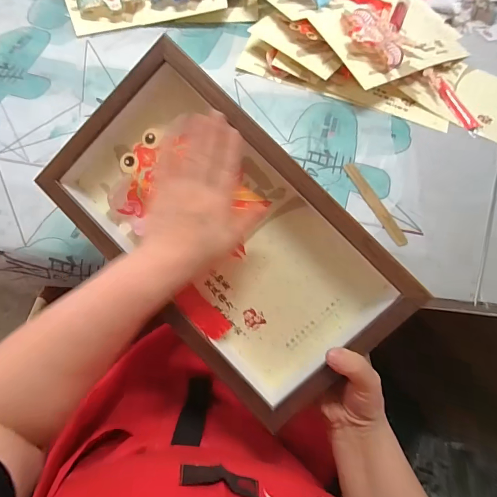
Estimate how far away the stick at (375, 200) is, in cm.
51.1
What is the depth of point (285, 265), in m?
0.323
